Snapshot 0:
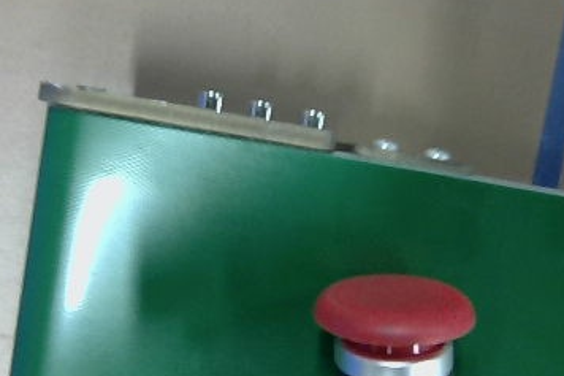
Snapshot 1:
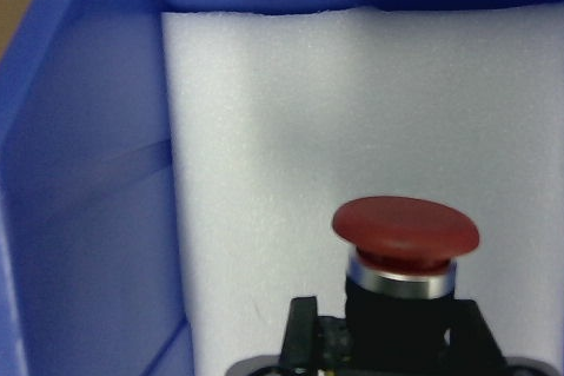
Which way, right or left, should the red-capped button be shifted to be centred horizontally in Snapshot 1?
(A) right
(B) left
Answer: B
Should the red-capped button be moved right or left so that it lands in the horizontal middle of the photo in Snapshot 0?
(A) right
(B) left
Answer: B
